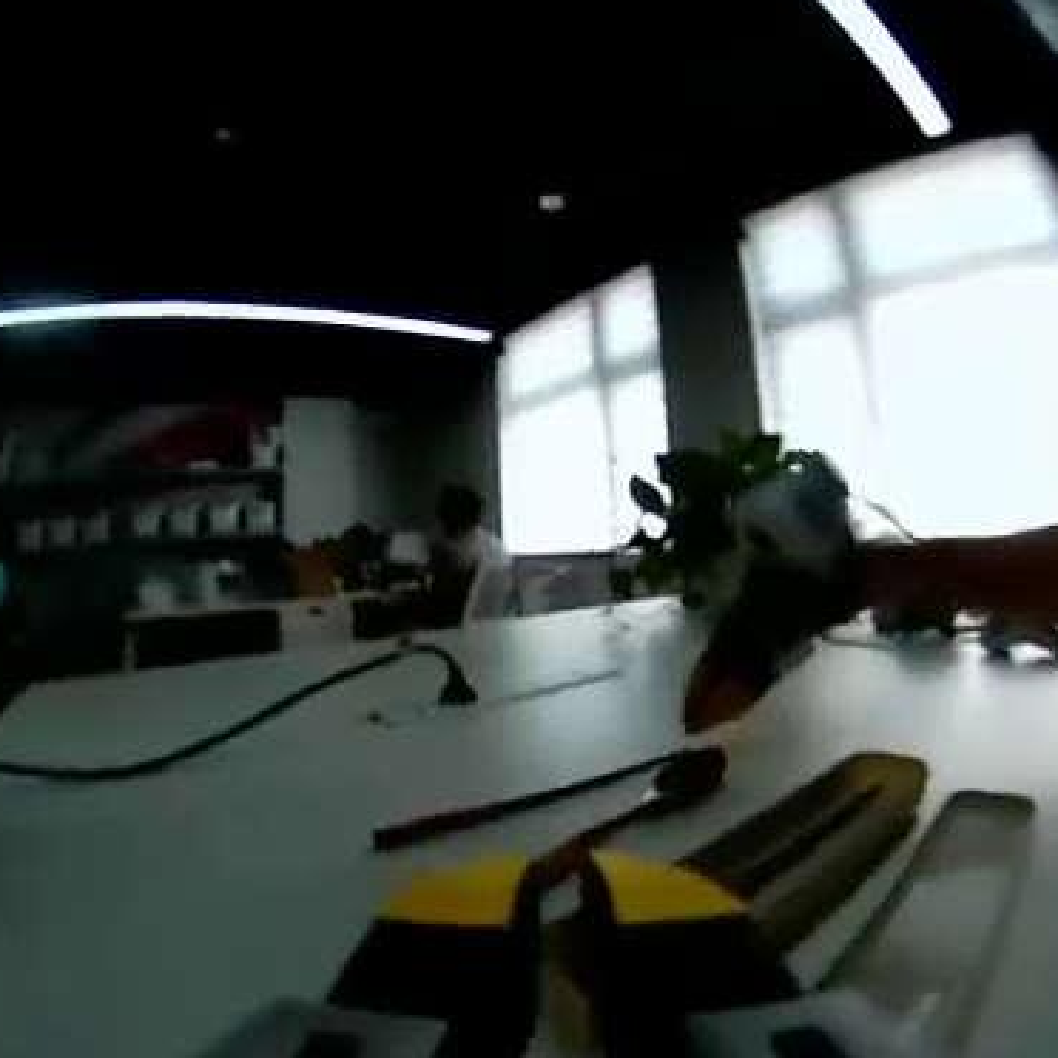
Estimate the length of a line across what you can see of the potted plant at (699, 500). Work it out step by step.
Physical size ~ 34.1 cm
Endpoints: (645, 584), (742, 436)
Size in pixels = sqrt((742 - 645)**2 + (584 - 436)**2) = 177 px
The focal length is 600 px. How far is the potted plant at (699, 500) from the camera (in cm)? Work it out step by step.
Depth = focal length * physical size / size in pixels = 600 * 34.1 / 177 = 115.6 cm
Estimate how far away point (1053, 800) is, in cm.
23.6
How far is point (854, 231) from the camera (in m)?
2.152
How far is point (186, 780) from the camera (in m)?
0.357
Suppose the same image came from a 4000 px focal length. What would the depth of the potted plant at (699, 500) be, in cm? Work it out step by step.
Depth = focal length * physical size / size in pixels = 4000 * 34.1 / 177 = 770.6 cm
